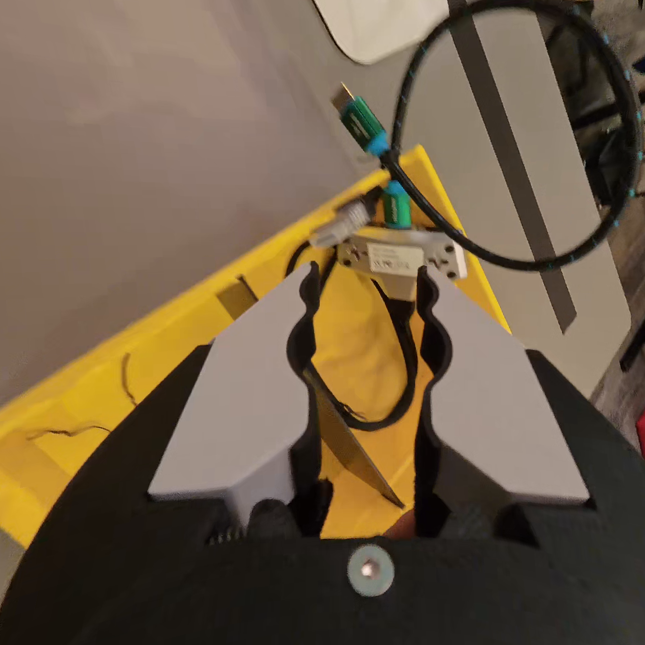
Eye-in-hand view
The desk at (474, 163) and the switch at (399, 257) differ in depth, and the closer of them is the switch.
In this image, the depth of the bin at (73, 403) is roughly 10 inches.
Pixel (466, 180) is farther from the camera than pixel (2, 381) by 7 inches.
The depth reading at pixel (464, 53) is 16 inches.
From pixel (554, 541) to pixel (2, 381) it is 11 inches.
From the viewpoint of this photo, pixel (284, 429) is 3 inches away.
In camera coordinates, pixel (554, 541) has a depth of 2 inches.
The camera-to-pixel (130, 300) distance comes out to 10 inches.
